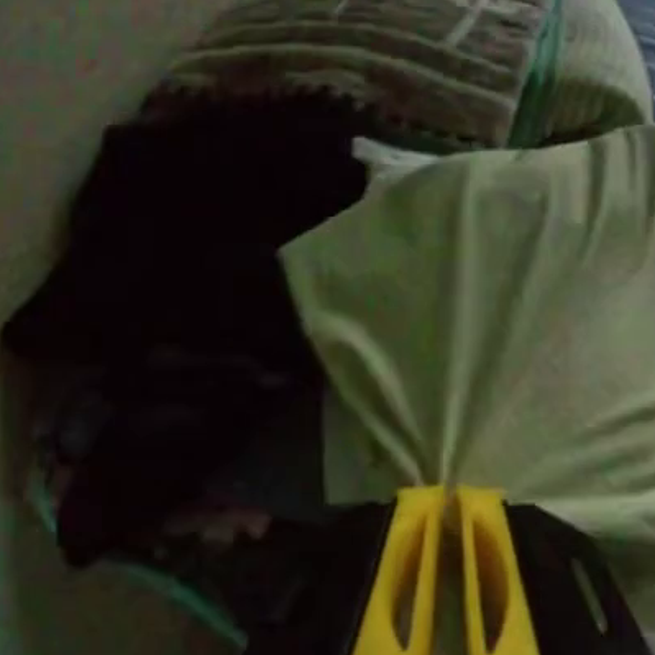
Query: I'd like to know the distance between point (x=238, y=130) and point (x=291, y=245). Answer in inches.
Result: 6.1 inches
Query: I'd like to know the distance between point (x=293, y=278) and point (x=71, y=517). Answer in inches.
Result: 9.3 inches
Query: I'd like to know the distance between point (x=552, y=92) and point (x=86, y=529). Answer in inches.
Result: 21.5 inches
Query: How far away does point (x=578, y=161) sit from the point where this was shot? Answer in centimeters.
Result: 29.6 centimeters.
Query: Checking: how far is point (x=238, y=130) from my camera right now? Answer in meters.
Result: About 0.397 meters from the camera.
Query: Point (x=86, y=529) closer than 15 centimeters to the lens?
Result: no
